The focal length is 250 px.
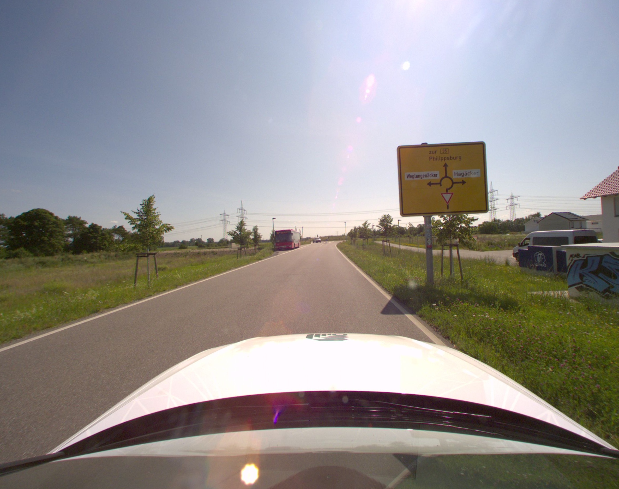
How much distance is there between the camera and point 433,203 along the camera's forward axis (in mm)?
7738

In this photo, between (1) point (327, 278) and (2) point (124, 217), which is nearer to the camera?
(1) point (327, 278)

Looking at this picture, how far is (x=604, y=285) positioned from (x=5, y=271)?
65.4m

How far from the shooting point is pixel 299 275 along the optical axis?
10751mm

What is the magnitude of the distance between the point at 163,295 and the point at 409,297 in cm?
669

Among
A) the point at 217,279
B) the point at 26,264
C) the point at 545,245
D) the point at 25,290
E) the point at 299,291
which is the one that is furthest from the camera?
the point at 26,264

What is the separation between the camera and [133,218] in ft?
37.1

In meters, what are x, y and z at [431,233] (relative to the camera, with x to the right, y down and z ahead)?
(5.67, -0.49, 11.39)

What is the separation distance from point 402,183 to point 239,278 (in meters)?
7.06

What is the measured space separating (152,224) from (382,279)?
978 centimetres

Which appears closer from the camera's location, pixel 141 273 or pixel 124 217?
pixel 124 217

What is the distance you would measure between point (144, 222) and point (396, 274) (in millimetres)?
10462

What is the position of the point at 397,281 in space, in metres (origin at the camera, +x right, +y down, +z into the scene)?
(2.65, 1.07, 7.45)

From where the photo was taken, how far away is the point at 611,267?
23.6ft

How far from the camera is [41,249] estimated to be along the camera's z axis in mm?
67886

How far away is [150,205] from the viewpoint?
11.3m

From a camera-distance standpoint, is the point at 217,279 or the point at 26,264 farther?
the point at 26,264

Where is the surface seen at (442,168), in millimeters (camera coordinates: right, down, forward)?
(4604, -2571, 8372)

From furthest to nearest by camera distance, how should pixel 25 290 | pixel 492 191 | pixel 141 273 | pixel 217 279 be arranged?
1. pixel 141 273
2. pixel 25 290
3. pixel 217 279
4. pixel 492 191

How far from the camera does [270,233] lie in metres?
52.2

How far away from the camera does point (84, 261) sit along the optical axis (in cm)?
5504

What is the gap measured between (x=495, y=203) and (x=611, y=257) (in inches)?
141

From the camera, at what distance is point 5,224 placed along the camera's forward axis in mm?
78277
